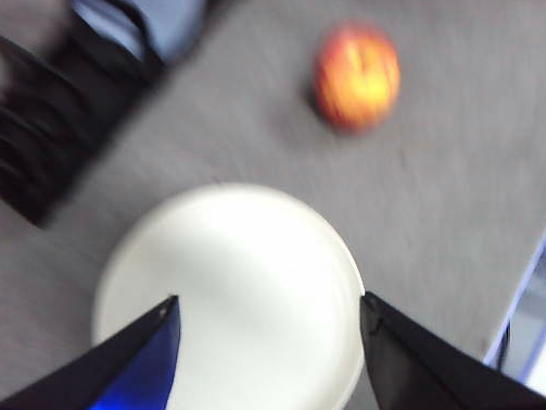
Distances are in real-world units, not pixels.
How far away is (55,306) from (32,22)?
1.065ft

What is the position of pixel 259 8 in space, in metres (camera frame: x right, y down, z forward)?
(-0.014, -0.209, 0.528)

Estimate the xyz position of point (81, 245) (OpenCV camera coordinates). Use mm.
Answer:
(-166, 35, 428)

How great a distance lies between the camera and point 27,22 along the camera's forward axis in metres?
0.543

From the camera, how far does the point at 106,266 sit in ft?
1.377

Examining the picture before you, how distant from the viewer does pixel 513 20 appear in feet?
1.647

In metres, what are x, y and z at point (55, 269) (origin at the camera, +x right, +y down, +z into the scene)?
(-0.185, 0.055, 0.421)

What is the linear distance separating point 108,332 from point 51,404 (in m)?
0.322

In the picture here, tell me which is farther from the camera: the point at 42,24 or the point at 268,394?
the point at 42,24

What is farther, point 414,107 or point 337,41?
point 414,107

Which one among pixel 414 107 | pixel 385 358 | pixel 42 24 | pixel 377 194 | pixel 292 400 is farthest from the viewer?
pixel 42 24

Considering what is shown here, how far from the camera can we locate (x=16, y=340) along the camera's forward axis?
396mm

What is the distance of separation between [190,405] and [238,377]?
1.56 inches

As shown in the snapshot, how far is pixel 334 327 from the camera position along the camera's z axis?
381mm

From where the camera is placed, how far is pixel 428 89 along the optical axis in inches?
18.72

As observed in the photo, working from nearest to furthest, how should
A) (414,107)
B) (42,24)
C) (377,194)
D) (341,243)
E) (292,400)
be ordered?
(292,400)
(341,243)
(377,194)
(414,107)
(42,24)

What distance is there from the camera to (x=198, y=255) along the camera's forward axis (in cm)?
41.5

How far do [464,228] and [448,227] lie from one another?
0.012 metres

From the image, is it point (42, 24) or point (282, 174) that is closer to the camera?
point (282, 174)

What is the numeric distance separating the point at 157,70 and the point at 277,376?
303mm

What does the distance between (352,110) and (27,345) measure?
326 mm

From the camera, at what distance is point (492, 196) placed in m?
0.426

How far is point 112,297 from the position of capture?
396 mm
